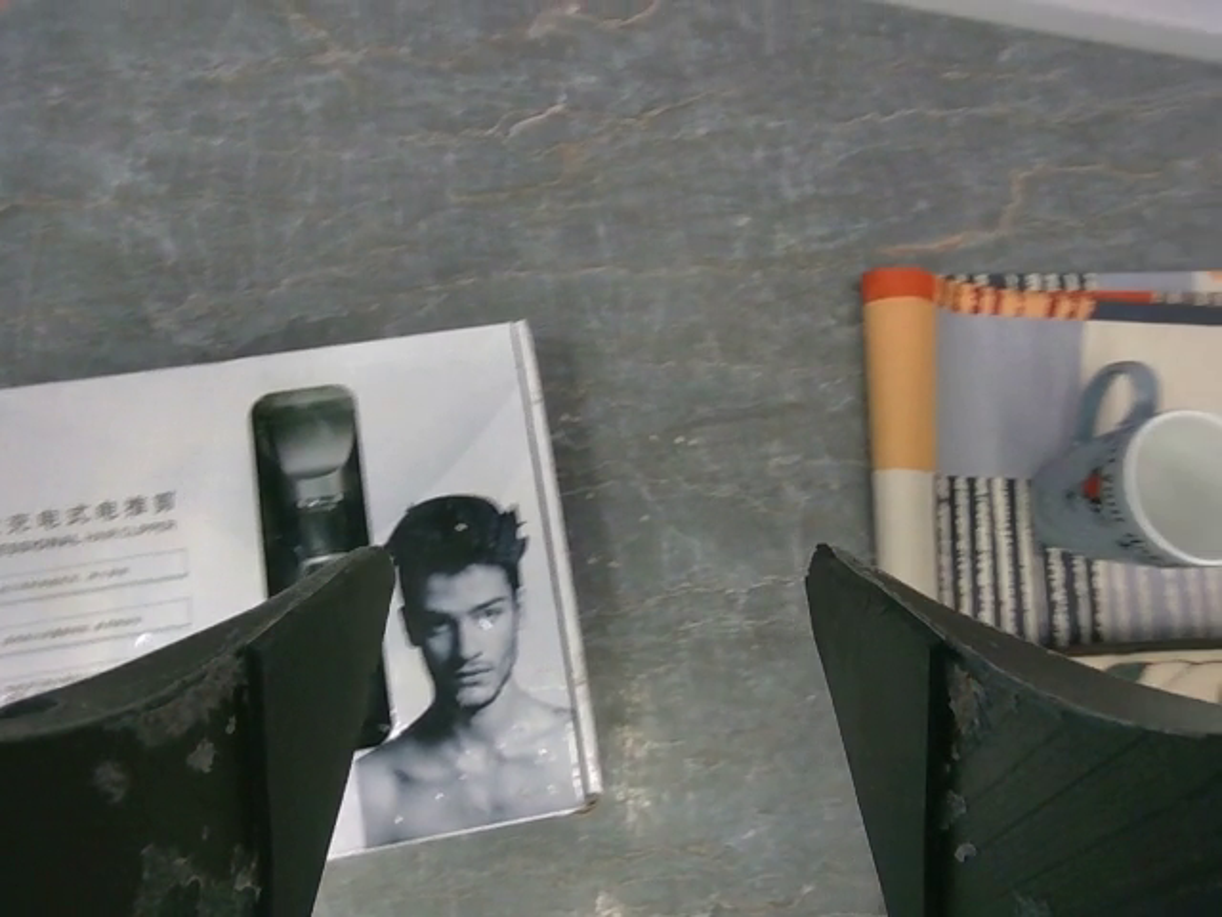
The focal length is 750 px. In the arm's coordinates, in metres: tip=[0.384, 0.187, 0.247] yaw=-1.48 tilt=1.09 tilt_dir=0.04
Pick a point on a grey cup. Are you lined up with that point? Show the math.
Grey cup: at (1165, 488)
Where the gripper would land, going straight down: (565, 598)
Gap right in the picture ~ 0.280 m
Gap up in the picture ~ 0.047 m
Picture right, in the arm's axes = (cos(yaw), sin(yaw)) = (cos(-1.48), sin(-1.48)) = (0.091, -0.996)
Picture up, in the arm's axes = (-sin(yaw), cos(yaw)) = (0.996, 0.091)
Move = gap right * picture right + gap up * picture up = 0.280 * (0.091, -0.996) + 0.047 * (0.996, 0.091) = (0.072, -0.275) m
Target = tip + move = (0.384, 0.187) + (0.072, -0.275) = (0.456, -0.088) m
Length of the move = sqrt(0.072**2 + (-0.275)**2) = 0.284 m
Lined up (within 0.02 m)? 0.284 >= 0.02, so no
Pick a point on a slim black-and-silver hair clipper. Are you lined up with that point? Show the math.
Slim black-and-silver hair clipper: at (316, 478)
Where the gripper would land, going straight down: (565, 598)
Gap right in the picture ~ -0.105 m
Gap up in the picture ~ 0.050 m
Picture right, in the arm's axes = (cos(yaw), sin(yaw)) = (cos(-1.48), sin(-1.48)) = (0.091, -0.996)
Picture up, in the arm's axes = (-sin(yaw), cos(yaw)) = (0.996, 0.091)
Move = gap right * picture right + gap up * picture up = -0.105 * (0.091, -0.996) + 0.050 * (0.996, 0.091) = (0.040, 0.109) m
Target = tip + move = (0.384, 0.187) + (0.040, 0.109) = (0.424, 0.296) m
Length of the move = sqrt(0.040**2 + 0.109**2) = 0.116 m
Lined up (within 0.02 m)? 0.116 >= 0.02, so no
